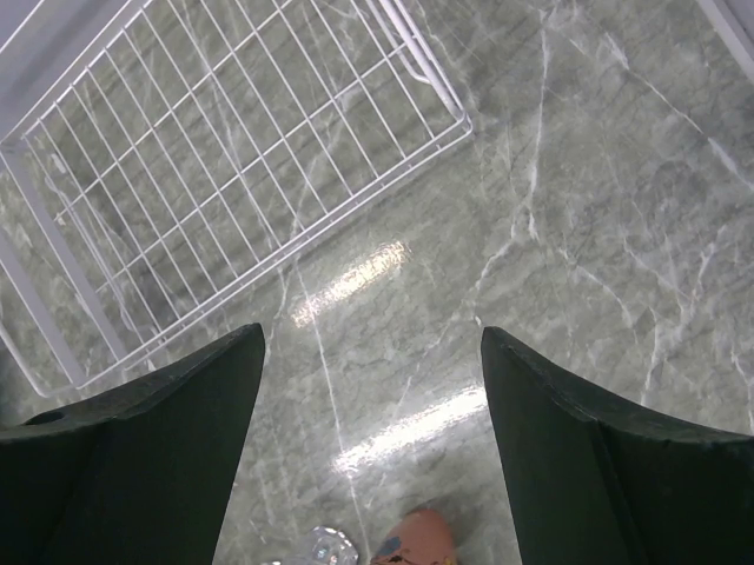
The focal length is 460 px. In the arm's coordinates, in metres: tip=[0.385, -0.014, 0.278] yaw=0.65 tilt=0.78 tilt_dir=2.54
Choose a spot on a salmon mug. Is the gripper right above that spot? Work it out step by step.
Salmon mug: at (418, 540)
Spot straight below the gripper: (473, 260)
Error right in the picture ~ -0.032 m
Error up in the picture ~ -0.236 m
Picture right, in the arm's axes = (cos(yaw), sin(yaw)) = (cos(0.65), sin(0.65)) = (0.796, 0.605)
Picture up, in the arm's axes = (-sin(yaw), cos(yaw)) = (-0.605, 0.796)
Move = error right * picture right + error up * picture up = -0.032 * (0.796, 0.605) + (-0.236) * (-0.605, 0.796) = (0.117, -0.207) m
Target = tip + move = (0.385, -0.014) + (0.117, -0.207) = (0.502, -0.221) m
Distance to move = sqrt(0.117**2 + (-0.207)**2) = 0.238 m
Lined up (within 0.02 m)? 0.238 >= 0.02, so no
